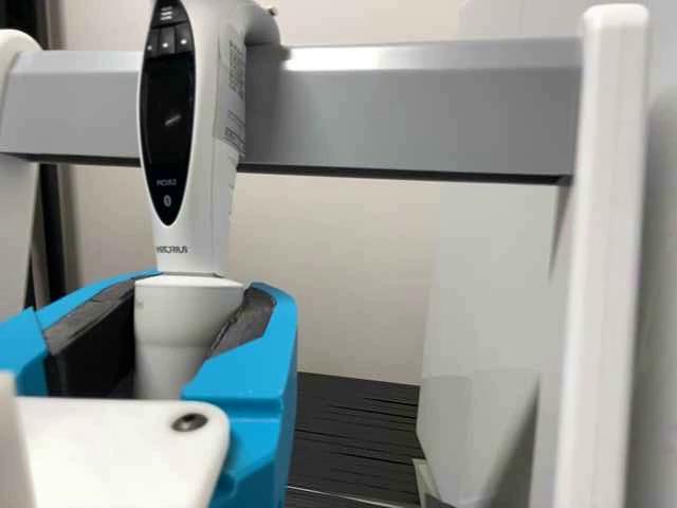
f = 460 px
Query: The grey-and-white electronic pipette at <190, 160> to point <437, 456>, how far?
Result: 39.0cm
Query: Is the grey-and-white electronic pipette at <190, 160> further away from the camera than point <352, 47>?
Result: no
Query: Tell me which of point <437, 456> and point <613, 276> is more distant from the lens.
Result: point <437, 456>
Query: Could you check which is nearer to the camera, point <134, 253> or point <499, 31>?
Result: point <499, 31>
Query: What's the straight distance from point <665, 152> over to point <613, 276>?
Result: 6.1cm
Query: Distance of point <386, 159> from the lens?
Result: 17.3cm
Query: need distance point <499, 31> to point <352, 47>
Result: 21.4cm
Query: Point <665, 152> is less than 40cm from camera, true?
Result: yes
